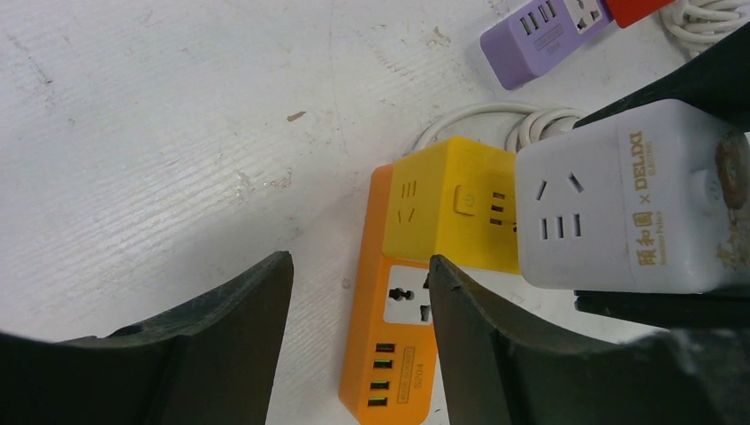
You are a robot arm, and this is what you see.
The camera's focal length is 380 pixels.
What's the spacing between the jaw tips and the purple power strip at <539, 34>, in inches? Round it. The gap between the jaw tips and the purple power strip at <539, 34> is about 9 in.
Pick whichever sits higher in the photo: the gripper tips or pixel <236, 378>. The gripper tips are higher in the photo.
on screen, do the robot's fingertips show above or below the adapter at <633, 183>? The robot's fingertips appear below the adapter at <633, 183> in the 2D image.
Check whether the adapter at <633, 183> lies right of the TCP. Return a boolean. true
